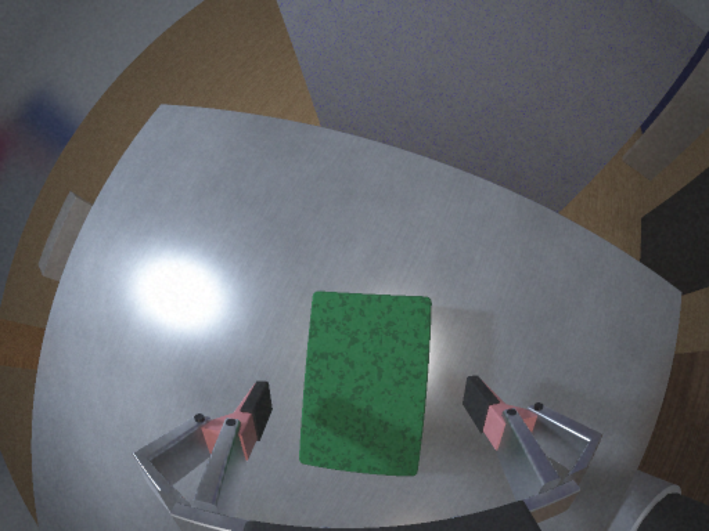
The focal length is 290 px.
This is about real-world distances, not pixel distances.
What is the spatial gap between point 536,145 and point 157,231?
0.67 meters

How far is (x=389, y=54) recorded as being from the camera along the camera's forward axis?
0.46m

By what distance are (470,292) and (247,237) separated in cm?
17.8

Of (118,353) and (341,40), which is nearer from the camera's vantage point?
(118,353)

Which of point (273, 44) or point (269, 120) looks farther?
point (273, 44)

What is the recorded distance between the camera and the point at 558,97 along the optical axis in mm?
352

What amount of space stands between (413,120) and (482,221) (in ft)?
1.70

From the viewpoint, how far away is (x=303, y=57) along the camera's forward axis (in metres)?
0.54

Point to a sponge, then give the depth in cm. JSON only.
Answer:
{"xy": [366, 382], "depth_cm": 15.1}

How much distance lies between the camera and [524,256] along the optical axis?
190mm

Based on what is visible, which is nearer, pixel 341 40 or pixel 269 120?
pixel 269 120

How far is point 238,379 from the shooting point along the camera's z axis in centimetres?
19.3

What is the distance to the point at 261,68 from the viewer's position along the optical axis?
5.539ft

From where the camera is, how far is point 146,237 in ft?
0.81

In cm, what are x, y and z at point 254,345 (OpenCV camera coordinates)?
(-7.5, 5.9, 19.9)

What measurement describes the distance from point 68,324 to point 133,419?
179 mm

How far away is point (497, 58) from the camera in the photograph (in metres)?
0.35

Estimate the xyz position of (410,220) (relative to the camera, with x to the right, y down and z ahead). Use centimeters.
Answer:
(4.2, -3.4, 21.0)
